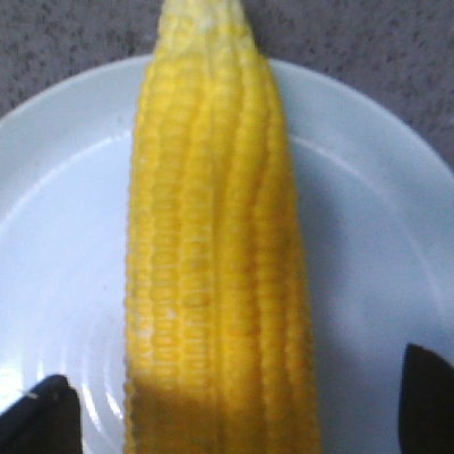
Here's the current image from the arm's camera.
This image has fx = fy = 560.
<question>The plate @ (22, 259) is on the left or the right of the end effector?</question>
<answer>Left</answer>
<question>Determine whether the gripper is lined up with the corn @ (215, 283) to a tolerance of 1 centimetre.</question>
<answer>No</answer>
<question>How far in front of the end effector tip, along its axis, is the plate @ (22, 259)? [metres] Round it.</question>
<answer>0.07 metres</answer>
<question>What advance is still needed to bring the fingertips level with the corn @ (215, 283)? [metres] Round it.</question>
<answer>0.02 metres</answer>
